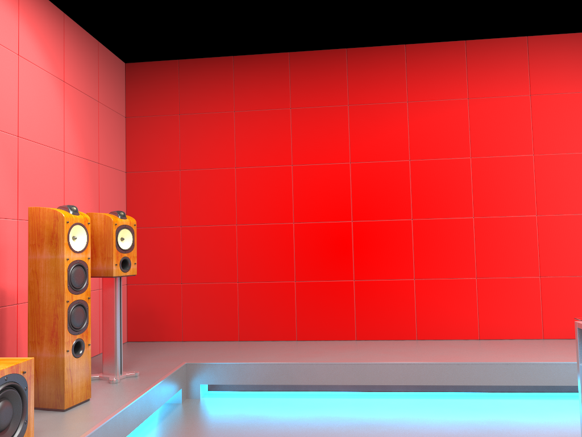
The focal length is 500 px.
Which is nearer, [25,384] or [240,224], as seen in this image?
[25,384]

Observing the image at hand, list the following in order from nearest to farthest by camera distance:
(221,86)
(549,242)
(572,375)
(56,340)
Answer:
(56,340) < (572,375) < (549,242) < (221,86)

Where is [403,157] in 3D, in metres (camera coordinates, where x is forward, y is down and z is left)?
(4.26, -0.52, -0.95)

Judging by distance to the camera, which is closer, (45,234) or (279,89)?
(45,234)

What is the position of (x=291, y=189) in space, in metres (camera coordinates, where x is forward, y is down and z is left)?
(4.35, -0.25, -0.01)

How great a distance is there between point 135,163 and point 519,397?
3.56 meters

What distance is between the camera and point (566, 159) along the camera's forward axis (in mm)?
4117

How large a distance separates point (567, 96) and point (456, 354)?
91.5 inches

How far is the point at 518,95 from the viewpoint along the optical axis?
4.19 metres

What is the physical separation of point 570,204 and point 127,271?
3.46m

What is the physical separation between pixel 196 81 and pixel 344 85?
4.31ft

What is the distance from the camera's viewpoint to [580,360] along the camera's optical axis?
227 centimetres

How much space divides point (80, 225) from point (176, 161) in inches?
73.2

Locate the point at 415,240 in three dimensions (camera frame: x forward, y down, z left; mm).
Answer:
(4213, 183, -1043)

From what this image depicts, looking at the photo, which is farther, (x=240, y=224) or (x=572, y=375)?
(x=240, y=224)

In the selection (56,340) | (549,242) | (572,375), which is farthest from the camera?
(549,242)

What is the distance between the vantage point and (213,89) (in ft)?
14.7

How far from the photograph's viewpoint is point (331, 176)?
432cm

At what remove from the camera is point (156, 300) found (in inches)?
174

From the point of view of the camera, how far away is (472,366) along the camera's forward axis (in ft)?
11.0

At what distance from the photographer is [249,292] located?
14.2 ft

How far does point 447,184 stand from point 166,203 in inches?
95.6

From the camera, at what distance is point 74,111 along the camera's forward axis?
369 cm
